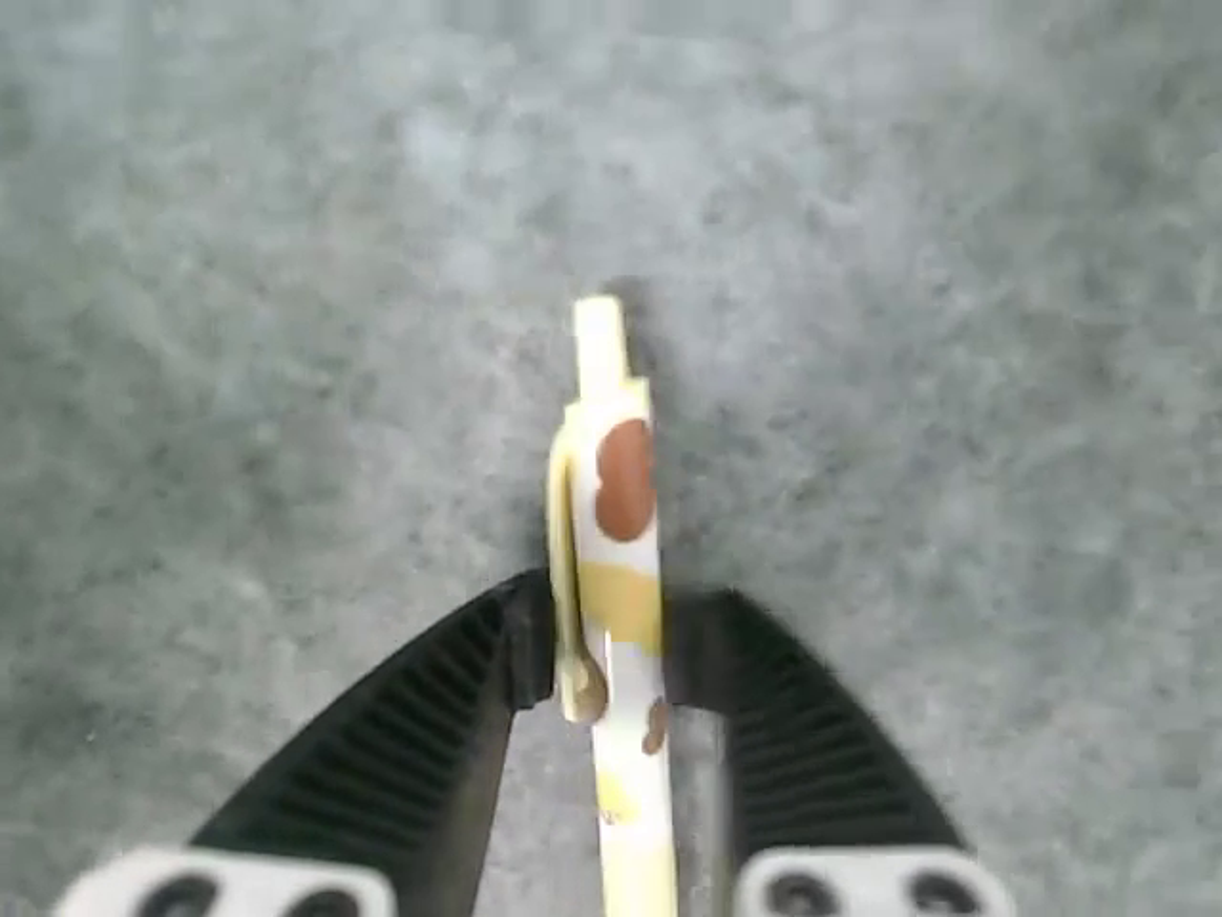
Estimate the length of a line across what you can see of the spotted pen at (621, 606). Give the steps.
Actual size ~ 1.4 cm
Edge pixels: (558, 610), (659, 605)
Apparent size = sqrt((659 - 558)**2 + (610 - 605)**2) = 101 px
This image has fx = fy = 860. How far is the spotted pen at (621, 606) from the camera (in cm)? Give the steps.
Depth = focal length * actual size / apparent size = 860 * 1.4 / 101 = 11.9 cm
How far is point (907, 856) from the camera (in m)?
0.078
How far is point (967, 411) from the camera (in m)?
0.118
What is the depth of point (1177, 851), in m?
0.139
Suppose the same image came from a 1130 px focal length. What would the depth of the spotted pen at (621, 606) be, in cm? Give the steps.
Depth = focal length * actual size / apparent size = 1130 * 1.4 / 101 = 15.7 cm
